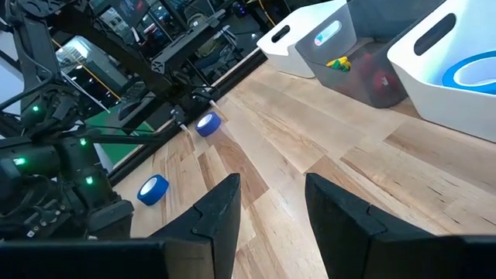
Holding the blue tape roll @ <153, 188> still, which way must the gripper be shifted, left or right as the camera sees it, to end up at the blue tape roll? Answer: Left
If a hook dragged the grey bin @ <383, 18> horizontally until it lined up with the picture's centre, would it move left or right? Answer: Left
